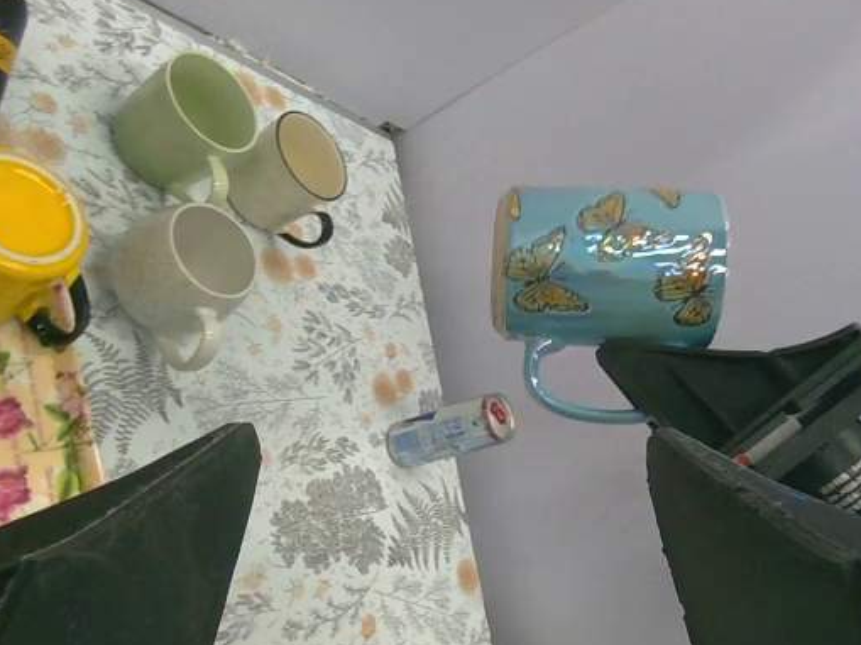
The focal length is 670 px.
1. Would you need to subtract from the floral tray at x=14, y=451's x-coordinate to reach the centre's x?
No
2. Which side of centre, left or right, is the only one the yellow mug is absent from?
Right
